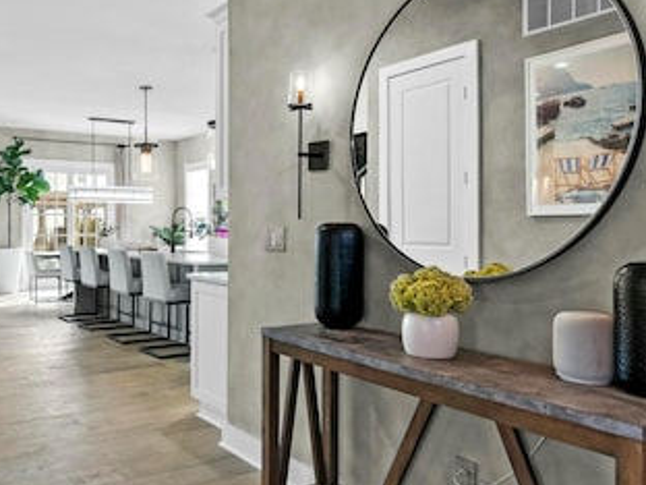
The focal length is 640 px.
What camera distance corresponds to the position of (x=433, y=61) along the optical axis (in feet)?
7.26

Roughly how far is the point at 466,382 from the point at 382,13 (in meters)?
1.40

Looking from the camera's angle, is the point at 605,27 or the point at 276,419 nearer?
the point at 605,27

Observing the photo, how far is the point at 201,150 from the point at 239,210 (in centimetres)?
817

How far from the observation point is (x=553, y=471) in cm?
192

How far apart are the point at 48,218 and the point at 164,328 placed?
16.5 feet

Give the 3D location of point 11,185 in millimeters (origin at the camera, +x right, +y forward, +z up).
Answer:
(-4908, 9329, 899)

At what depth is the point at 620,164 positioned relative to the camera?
176 cm

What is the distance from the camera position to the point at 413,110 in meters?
2.30

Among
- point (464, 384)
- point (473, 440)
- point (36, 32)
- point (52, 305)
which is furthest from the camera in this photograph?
point (52, 305)

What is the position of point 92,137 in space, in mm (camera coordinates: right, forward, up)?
(-3955, 10368, 1794)

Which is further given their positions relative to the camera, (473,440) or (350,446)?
(350,446)

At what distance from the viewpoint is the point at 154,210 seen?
1146 centimetres

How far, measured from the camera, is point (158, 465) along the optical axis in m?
2.93

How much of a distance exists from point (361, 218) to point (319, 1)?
3.09 ft

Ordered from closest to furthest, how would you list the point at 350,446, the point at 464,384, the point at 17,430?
the point at 464,384
the point at 350,446
the point at 17,430

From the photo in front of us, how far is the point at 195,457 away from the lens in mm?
3069

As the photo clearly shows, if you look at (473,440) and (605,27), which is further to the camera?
(473,440)

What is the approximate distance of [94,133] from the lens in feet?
33.4

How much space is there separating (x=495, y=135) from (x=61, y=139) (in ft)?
31.4

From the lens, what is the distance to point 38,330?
623 centimetres

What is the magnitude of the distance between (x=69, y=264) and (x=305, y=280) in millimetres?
5704

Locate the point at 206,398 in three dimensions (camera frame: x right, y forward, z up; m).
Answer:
(-0.67, 3.57, -0.89)
